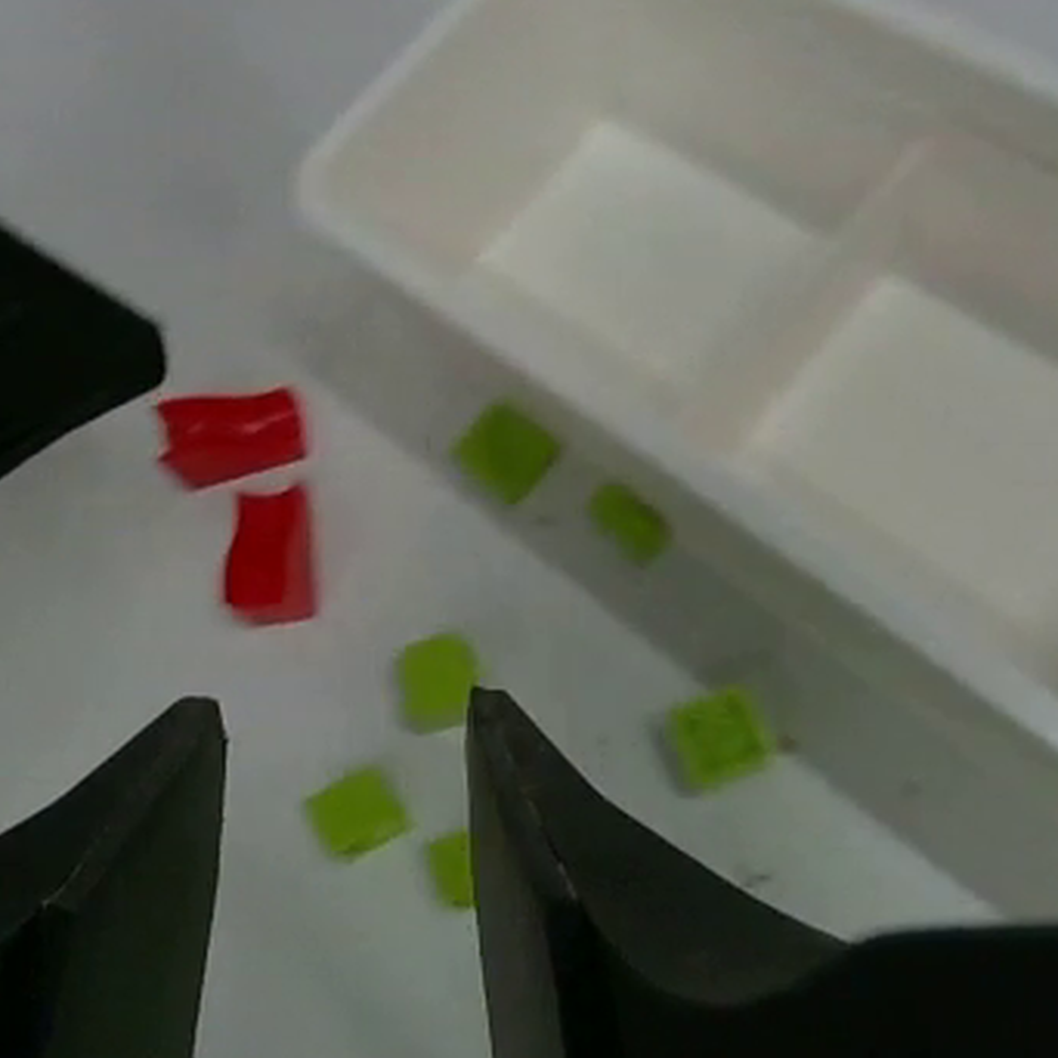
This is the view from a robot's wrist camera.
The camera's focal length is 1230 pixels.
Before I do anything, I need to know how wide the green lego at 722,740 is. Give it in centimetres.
roughly 1.8 centimetres
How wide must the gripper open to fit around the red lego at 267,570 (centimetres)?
roughly 1.9 centimetres
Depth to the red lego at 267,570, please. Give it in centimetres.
roughly 27.3 centimetres
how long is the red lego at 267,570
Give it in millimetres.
roughly 30 millimetres
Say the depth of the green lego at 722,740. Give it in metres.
roughly 0.236 metres
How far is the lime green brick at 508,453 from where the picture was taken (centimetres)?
roughly 27.0 centimetres
